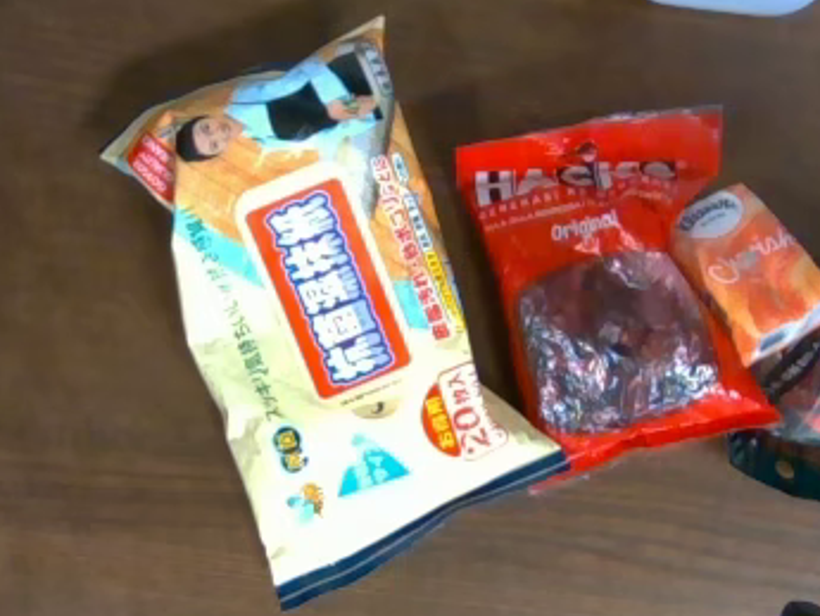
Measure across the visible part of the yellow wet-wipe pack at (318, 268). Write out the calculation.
Actual size ≈ 20.3 cm
Edges: (242, 77), (423, 533)
Size in pixels = √((423 − 242)² + (533 − 77)²) = 491 px
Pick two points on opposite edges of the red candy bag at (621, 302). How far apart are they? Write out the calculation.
Actual size ≈ 14.2 cm
Edges: (585, 125), (651, 446)
Size in pixels = √((651 − 585)² + (446 − 125)²) = 328 px
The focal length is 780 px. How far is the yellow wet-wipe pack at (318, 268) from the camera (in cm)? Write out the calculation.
Depth = focal length × actual size / size in pixels = 780 × 20.3 / 491 = 32.2 cm
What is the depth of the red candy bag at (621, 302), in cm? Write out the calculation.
Depth = focal length × actual size / size in pixels = 780 × 14.2 / 328 = 33.8 cm
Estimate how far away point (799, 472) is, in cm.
35.7
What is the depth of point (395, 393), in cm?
32.8
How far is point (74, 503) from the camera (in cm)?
34.0
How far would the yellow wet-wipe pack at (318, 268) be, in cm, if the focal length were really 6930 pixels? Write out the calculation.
Depth = focal length × actual size / size in pixels = 6930 × 20.3 / 491 = 286.5 cm
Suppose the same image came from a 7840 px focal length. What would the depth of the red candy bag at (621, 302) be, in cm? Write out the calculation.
Depth = focal length × actual size / size in pixels = 7840 × 14.2 / 328 = 339.4 cm
